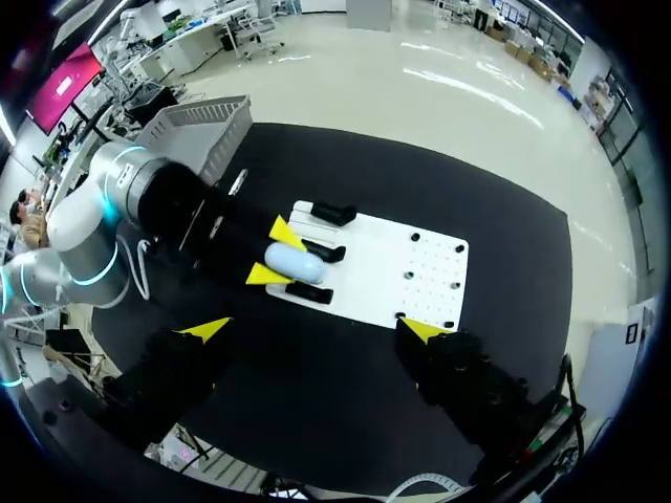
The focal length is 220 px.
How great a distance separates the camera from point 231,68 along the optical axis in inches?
79.61

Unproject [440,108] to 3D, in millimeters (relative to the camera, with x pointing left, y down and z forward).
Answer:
(-969, -1120, 1381)

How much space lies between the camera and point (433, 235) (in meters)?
0.319

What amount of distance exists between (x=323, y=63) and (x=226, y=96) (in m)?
2.131

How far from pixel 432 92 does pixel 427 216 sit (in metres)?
1.917

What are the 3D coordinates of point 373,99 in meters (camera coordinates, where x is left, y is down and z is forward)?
(-0.411, -1.177, 1.481)

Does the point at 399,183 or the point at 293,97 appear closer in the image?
the point at 399,183

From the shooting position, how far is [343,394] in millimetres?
262

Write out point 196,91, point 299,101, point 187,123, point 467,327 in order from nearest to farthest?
point 467,327 < point 187,123 < point 299,101 < point 196,91

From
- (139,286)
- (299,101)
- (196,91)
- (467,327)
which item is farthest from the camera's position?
(196,91)

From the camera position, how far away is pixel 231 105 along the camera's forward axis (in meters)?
0.404

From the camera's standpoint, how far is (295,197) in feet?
1.197

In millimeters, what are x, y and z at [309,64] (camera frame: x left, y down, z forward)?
(140, -1930, 1794)

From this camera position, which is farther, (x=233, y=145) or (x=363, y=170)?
(x=233, y=145)

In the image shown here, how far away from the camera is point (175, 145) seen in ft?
1.521

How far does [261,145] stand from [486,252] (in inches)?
18.72

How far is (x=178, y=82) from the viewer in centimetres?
220.2

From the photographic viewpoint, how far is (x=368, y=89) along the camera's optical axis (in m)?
1.538

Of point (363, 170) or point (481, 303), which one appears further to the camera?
point (363, 170)

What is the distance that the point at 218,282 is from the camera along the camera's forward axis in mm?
331

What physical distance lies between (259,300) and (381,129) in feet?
4.740

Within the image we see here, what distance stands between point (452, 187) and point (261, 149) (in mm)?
377

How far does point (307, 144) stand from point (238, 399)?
1.550 ft
